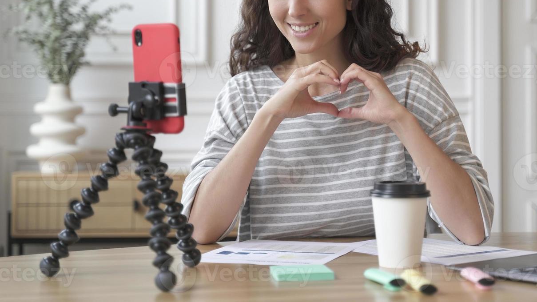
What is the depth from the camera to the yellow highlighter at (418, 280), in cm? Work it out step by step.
Edge pixels: (404, 270), (431, 294)
Real size parallel to the image plane ≈ 4.9 cm
Size in the image = sqrt((431 - 404)^2 + (294 - 270)^2) = 36 px
Focal length ≈ 1510 px
Depth = focal length * real size / size in the image = 1510 * 4.9 / 36 = 205.5 cm
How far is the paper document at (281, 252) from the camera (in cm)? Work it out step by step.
Edge pixels: (200, 262), (362, 243)
Real size parallel to the image plane ≈ 24.7 cm
Size in the image = sqrt((362 - 200)^2 + (262 - 243)^2) = 163 px
Depth = focal length * real size / size in the image = 1510 * 24.7 / 163 = 228.8 cm
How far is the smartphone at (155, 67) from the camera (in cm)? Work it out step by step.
Edge pixels: (154, 23), (163, 133)
Real size parallel to the image plane ≈ 15.0 cm
Size in the image = sqrt((163 - 154)^2 + (133 - 23)^2) = 110 px
Depth = focal length * real size / size in the image = 1510 * 15.0 / 110 = 205.9 cm
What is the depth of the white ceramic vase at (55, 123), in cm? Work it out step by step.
Edge pixels: (63, 84), (48, 174)
Real size parallel to the image plane ≈ 25.6 cm
Size in the image = sqrt((63 - 48)^2 + (174 - 84)^2) = 91 px
Depth = focal length * real size / size in the image = 1510 * 25.6 / 91 = 424.8 cm
